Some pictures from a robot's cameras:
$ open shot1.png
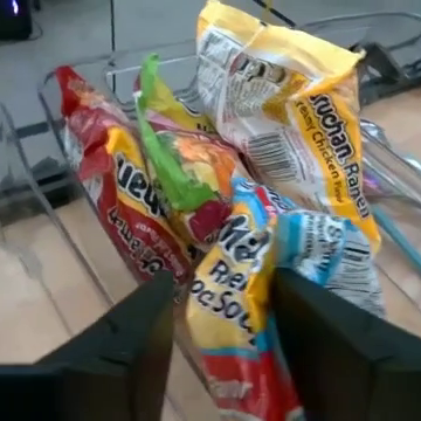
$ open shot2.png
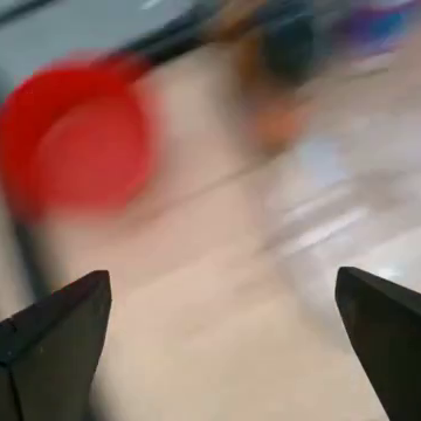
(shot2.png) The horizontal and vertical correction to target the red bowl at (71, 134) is 0.103 meters left and 0.011 meters up.
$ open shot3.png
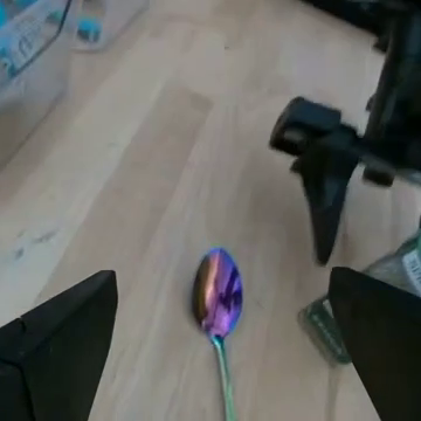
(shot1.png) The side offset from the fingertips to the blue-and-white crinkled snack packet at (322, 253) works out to 0.027 meters right.
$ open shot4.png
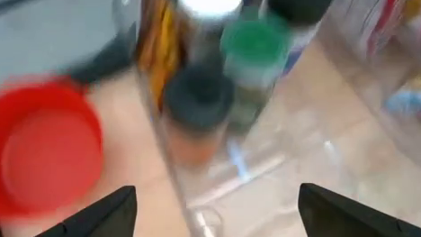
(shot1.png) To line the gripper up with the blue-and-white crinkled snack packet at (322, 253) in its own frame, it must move 0.010 meters up.
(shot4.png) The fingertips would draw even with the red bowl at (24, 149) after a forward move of 0.158 meters.
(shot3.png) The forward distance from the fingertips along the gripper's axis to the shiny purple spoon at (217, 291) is 0.110 meters.
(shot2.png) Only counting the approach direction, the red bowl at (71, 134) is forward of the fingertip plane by 0.213 meters.
